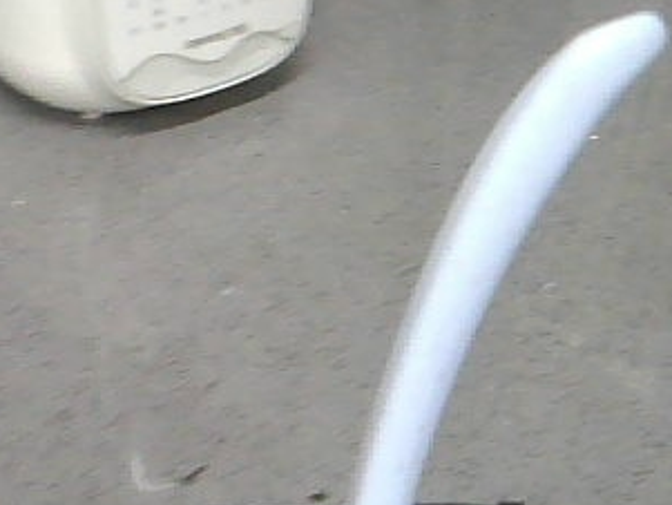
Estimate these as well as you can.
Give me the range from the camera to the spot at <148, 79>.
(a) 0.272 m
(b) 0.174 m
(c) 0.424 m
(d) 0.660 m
(d) 0.660 m
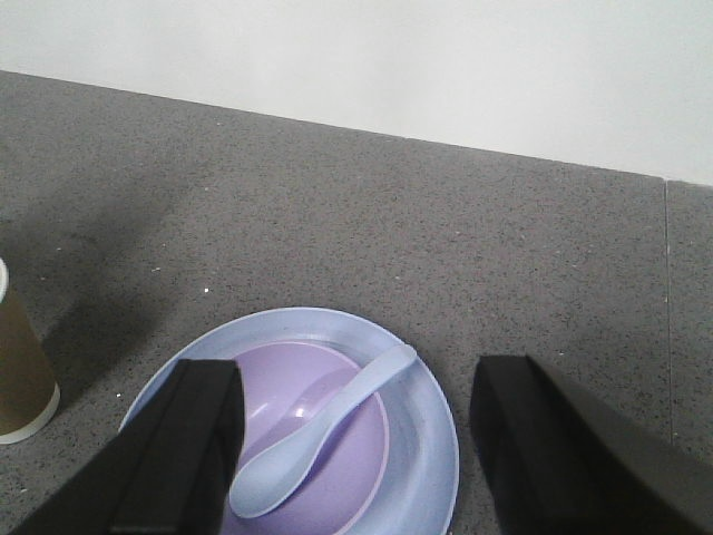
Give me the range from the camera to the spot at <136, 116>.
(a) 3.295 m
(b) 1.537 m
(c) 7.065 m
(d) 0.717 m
(d) 0.717 m
